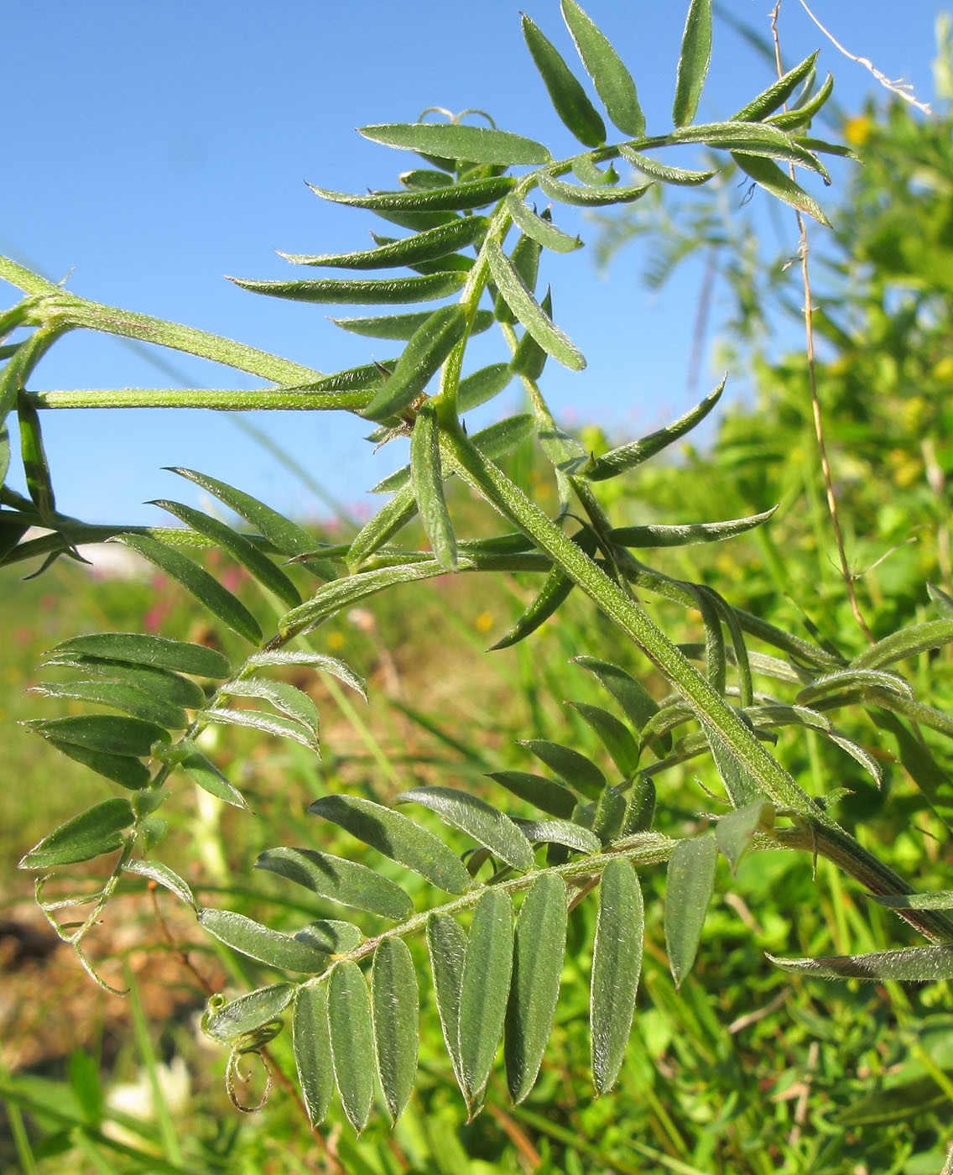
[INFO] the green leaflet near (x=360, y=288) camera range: 5.3 in
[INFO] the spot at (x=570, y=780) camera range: 6.0 in
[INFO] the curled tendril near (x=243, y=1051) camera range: 5.4 in
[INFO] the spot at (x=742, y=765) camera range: 5.1 in
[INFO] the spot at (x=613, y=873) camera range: 5.2 in
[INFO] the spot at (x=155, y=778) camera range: 5.5 in
